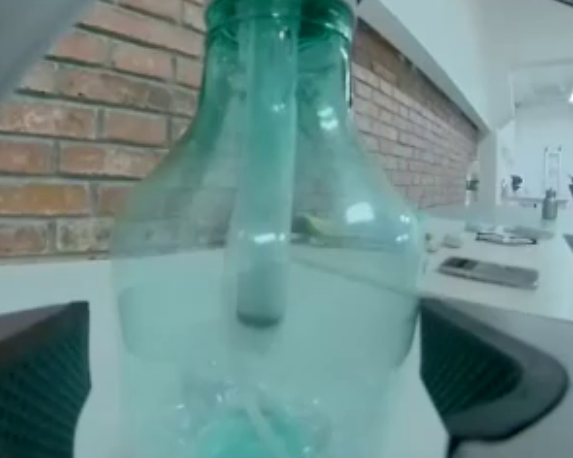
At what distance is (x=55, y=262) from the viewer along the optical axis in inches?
14.60

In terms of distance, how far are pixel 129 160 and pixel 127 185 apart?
0.04m

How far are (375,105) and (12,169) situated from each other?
104.0 cm

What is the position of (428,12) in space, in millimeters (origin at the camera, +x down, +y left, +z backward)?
(-862, -614, -942)

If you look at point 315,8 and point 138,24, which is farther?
point 138,24

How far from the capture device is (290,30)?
0.259 ft

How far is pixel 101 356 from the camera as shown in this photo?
0.718 ft

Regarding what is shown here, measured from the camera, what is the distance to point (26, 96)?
0.29 m

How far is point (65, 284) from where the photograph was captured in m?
0.32

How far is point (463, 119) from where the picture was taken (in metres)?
2.05

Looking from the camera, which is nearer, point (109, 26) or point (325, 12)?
point (325, 12)

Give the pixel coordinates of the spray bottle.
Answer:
(261, 305)

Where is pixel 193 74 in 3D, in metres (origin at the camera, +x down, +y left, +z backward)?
(-0.281, 0.172, -0.471)

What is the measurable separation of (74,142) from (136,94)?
0.423 ft

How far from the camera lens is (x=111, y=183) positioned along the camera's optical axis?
413mm

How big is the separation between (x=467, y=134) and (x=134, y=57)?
102.10 inches

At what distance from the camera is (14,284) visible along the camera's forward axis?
0.28 metres

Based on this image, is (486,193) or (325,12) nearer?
(325,12)
